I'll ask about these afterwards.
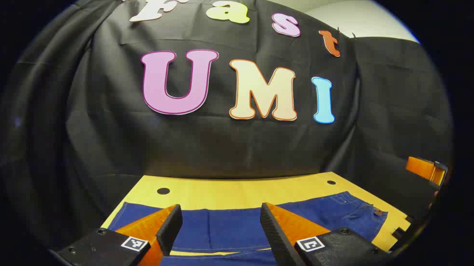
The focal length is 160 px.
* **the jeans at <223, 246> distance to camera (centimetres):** 29.7
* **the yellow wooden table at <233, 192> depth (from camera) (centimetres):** 59.6
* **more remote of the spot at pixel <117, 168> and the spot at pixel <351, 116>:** spot at pixel <351, 116>
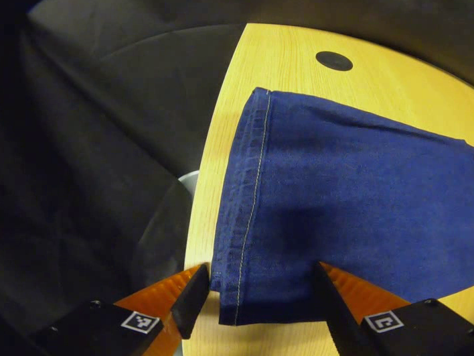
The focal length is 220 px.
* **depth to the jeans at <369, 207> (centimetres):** 14.4
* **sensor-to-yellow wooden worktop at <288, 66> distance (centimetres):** 21.8
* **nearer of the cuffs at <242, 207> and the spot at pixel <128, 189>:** cuffs at <242, 207>
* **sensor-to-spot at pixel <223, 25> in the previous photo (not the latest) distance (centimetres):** 53.9
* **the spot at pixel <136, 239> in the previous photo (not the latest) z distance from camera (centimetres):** 5.4
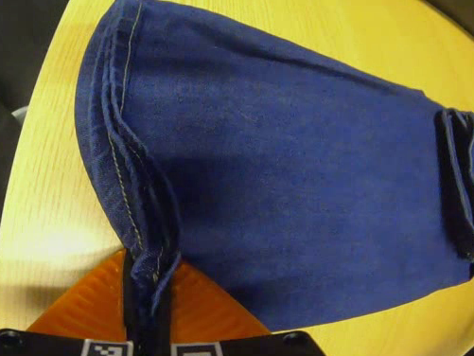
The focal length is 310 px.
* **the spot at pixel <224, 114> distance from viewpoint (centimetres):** 16.7
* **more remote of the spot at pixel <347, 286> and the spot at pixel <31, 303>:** spot at pixel <347, 286>
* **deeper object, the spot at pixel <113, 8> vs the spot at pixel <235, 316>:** spot at pixel <113, 8>
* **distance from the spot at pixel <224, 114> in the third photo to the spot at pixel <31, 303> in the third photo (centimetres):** 15.7
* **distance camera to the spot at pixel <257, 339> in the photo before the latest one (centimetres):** 11.1
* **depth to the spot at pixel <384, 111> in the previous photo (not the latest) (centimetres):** 18.5
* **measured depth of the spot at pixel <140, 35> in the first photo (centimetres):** 44.9
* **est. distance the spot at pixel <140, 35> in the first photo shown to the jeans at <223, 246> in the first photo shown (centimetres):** 92.8
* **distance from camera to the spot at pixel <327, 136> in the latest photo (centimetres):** 19.3
